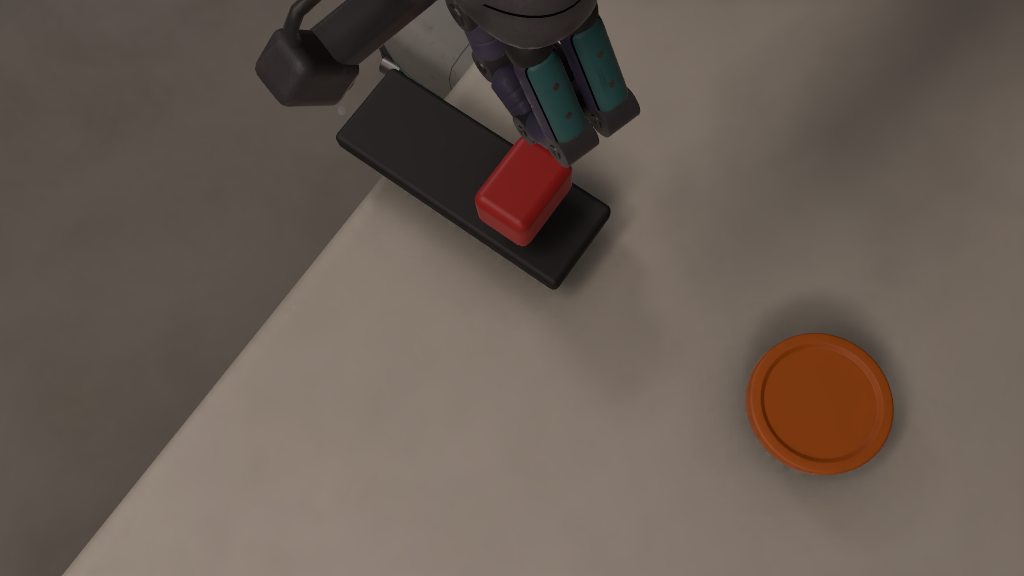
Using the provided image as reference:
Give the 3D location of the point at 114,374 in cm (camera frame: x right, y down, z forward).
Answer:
(-60.1, 13.1, 125.3)

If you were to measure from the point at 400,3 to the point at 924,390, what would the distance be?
1.071 feet

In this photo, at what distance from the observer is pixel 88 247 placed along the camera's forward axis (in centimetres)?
131.0

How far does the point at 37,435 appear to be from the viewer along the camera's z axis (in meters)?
1.23

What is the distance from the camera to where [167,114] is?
1.36 metres

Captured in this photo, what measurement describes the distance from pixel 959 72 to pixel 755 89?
10.8 centimetres

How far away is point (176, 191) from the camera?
1.33 m

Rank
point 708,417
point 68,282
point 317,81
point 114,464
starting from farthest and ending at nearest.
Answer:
point 68,282 → point 114,464 → point 708,417 → point 317,81

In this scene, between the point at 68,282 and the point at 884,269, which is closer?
the point at 884,269

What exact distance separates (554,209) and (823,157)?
0.494ft

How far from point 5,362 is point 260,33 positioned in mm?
659

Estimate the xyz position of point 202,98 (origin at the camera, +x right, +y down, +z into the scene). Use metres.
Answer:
(-0.511, -0.313, 1.368)

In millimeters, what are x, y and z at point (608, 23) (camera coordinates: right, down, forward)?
(54, -147, 460)

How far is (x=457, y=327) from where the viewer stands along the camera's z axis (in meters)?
0.42

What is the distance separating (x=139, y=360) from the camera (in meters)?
1.26

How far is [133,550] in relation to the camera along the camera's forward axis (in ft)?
1.31

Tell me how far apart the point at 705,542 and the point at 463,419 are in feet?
0.42

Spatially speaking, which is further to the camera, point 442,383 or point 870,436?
point 442,383

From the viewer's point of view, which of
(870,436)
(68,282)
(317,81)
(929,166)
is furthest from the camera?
(68,282)

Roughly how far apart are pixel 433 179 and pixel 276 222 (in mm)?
948

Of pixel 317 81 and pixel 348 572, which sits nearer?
pixel 317 81

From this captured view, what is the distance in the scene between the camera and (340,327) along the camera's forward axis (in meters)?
0.42

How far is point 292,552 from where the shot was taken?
0.40 meters
